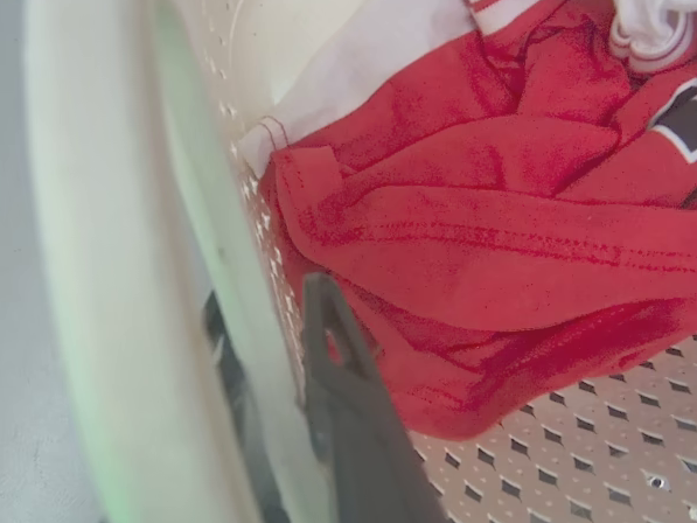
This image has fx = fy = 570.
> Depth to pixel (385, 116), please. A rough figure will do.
0.23 m
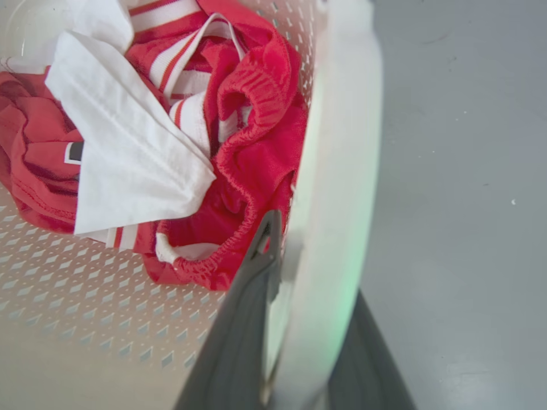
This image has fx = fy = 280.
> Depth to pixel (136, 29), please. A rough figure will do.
0.17 m
